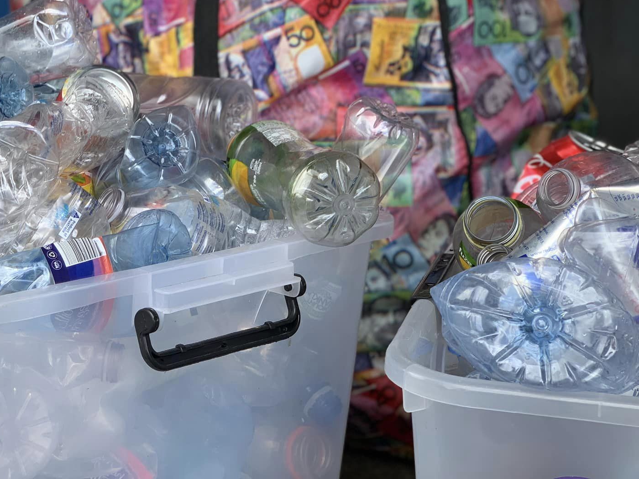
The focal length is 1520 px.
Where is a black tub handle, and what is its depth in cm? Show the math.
Pixel: (220, 341)
Edge pixels: (140, 351), (301, 319)
Size in the image = √((301 − 140)² + (351 − 319)²) = 164 px
True size ≈ 13.1 cm
Distance = focal length × true size ÷ size in the image = 1520 × 13.1 ÷ 164 = 121.4 cm
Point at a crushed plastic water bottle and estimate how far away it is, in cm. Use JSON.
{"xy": [87, 257], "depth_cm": 119.9}
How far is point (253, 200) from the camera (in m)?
1.350
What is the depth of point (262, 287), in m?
1.249
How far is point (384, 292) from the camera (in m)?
1.693
